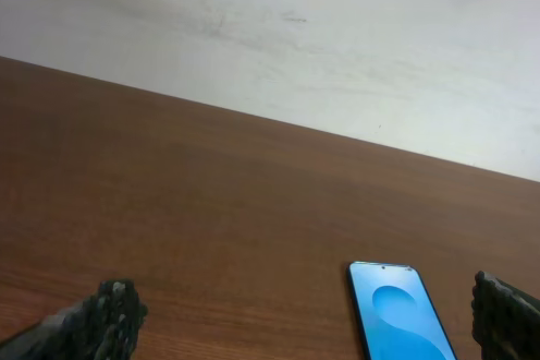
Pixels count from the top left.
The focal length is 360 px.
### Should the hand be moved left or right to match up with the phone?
Right

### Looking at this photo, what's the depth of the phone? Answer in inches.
11.6 inches

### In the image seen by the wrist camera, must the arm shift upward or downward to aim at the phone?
Down

